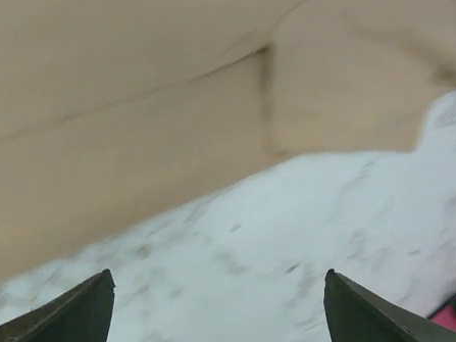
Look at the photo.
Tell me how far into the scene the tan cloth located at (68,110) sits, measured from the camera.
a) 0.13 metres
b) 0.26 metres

b

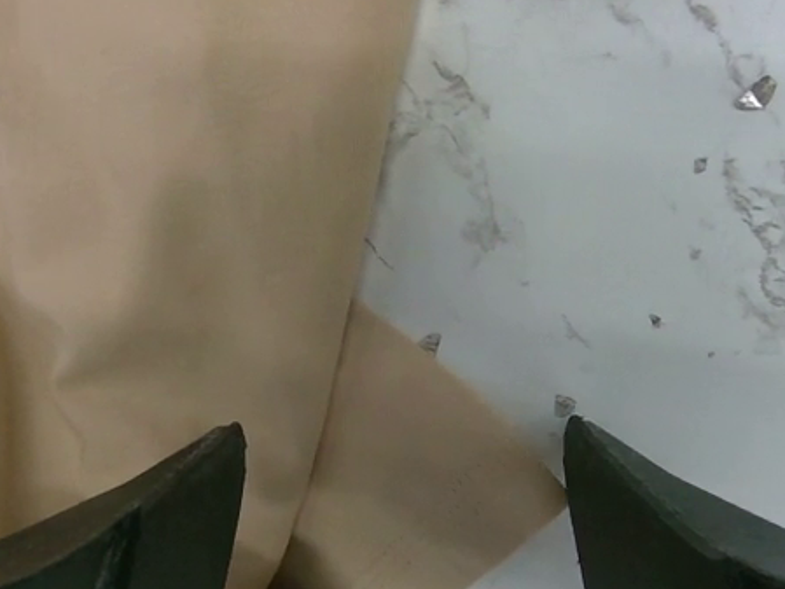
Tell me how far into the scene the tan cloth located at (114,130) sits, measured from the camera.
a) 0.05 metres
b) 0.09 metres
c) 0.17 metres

c

